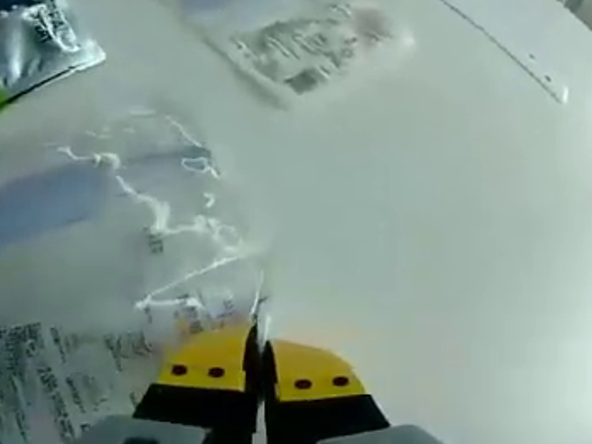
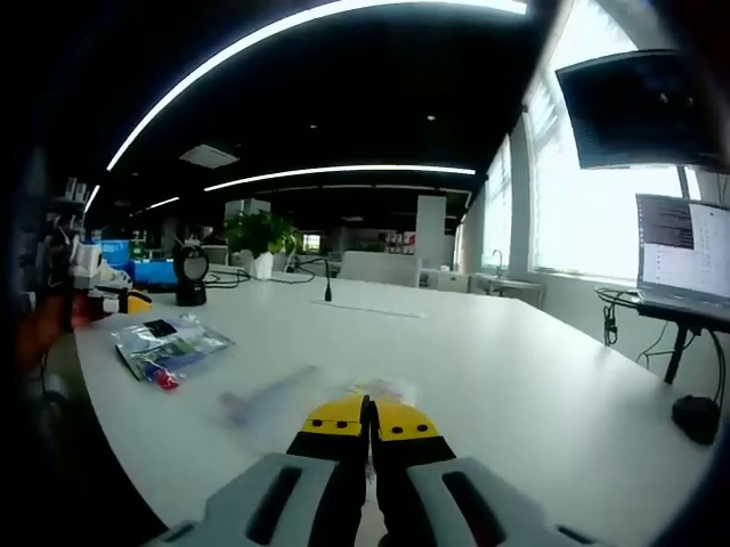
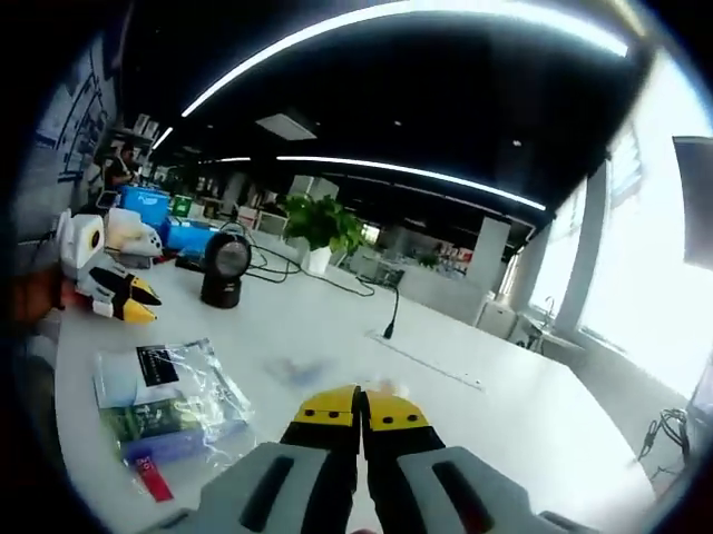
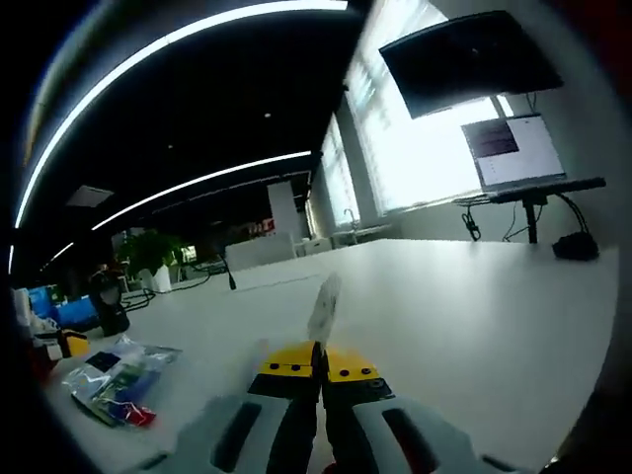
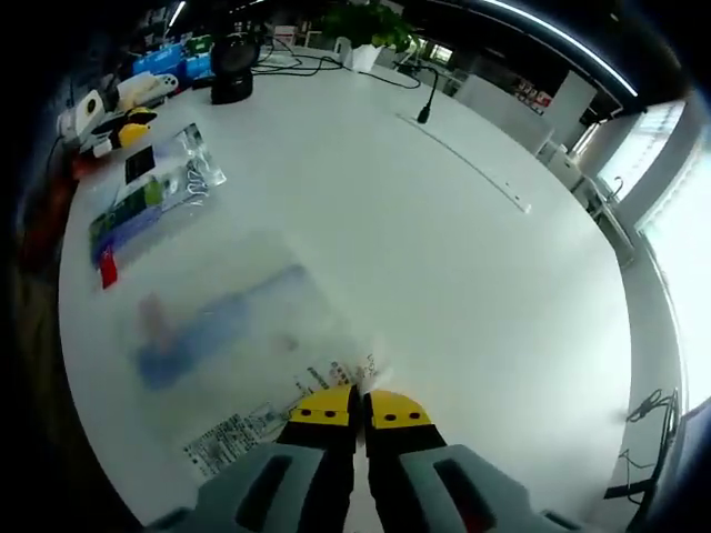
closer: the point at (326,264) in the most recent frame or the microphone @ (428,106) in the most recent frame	the point at (326,264) in the most recent frame
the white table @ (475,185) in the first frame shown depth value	19 cm
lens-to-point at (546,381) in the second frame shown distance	23 cm
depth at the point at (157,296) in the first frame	13 cm
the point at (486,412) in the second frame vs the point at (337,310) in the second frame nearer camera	the point at (486,412) in the second frame
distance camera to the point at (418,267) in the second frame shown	125 cm
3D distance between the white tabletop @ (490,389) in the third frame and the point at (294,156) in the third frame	525 cm
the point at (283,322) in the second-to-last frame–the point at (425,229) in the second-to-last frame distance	145 cm
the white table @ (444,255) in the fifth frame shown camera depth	19 cm
